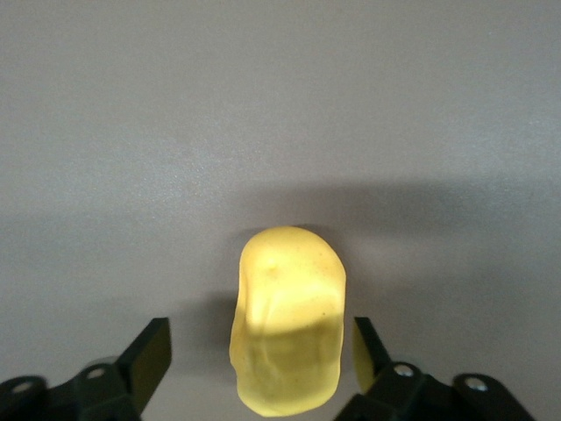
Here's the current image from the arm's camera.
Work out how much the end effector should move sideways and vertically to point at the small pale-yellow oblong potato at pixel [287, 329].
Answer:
right by 1.2 cm and up by 1.4 cm
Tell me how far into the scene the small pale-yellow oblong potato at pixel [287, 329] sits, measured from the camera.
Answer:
about 14.6 cm
